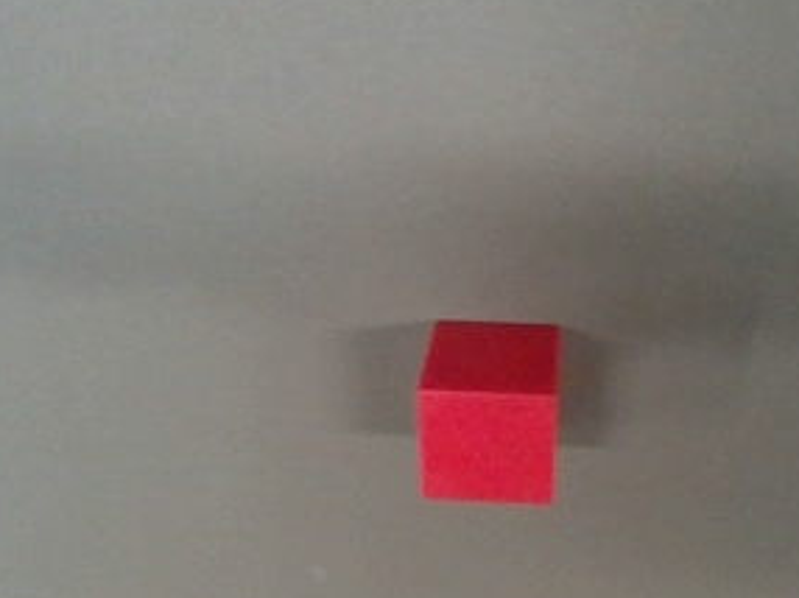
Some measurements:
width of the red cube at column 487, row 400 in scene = 1.3 in
